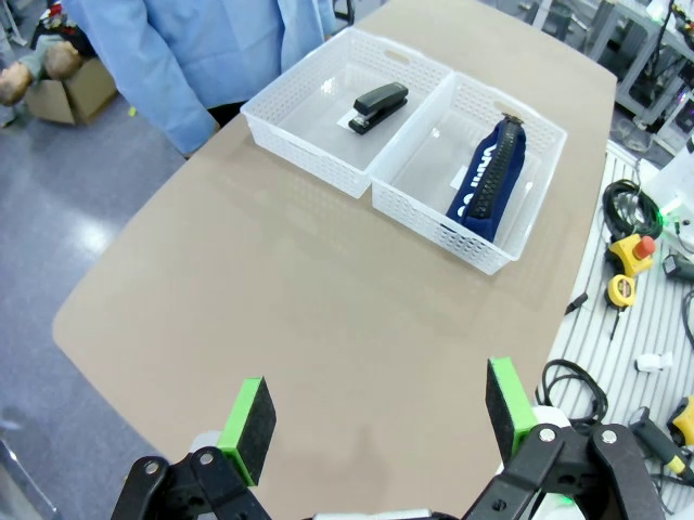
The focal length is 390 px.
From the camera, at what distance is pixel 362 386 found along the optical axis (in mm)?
445

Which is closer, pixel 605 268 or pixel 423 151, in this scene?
pixel 423 151

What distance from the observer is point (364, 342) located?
0.467m

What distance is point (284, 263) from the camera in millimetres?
504

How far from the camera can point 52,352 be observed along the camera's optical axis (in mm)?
1281

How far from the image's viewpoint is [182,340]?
0.452m

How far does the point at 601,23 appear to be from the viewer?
4.704 ft

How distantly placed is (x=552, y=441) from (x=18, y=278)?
2.095m

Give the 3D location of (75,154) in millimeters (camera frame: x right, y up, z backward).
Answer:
(-1491, 609, -1710)

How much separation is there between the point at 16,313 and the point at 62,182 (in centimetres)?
72.1

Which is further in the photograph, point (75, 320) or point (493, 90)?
point (493, 90)

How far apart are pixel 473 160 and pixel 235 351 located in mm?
446

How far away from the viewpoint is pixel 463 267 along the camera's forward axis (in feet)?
1.701

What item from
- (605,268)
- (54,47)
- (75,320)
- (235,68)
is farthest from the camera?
(54,47)

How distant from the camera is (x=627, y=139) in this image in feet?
5.612

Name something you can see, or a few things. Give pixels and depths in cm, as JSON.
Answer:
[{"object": "navy zippered pouch", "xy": [488, 179], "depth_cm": 47.6}, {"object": "black stapler", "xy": [380, 106], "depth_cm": 58.1}]

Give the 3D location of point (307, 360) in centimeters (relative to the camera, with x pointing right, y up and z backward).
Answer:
(-5.0, -11.0, -45.4)

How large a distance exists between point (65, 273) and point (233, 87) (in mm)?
1348
